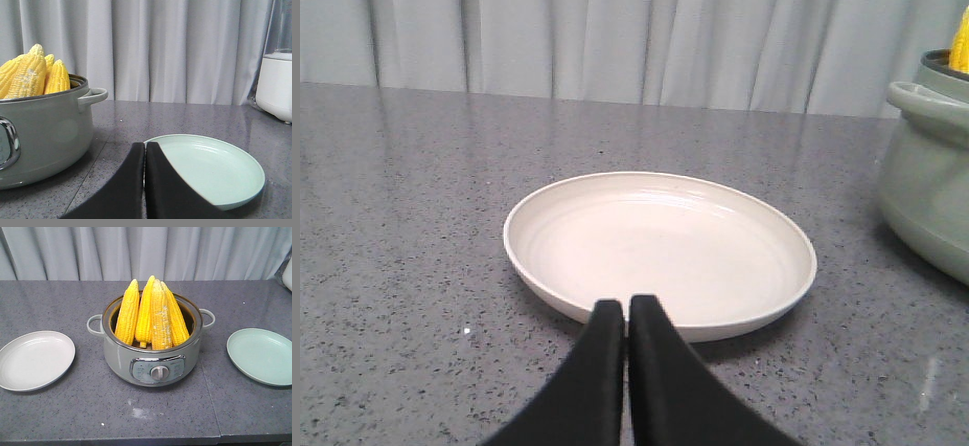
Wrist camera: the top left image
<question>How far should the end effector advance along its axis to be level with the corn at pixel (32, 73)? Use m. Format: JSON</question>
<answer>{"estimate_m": 0.273}</answer>
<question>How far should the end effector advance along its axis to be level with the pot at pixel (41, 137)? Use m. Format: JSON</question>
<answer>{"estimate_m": 0.166}</answer>
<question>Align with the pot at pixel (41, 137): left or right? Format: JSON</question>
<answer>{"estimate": "left"}</answer>
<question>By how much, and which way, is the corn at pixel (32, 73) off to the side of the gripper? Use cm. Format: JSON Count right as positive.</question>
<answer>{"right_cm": -18.5}</answer>
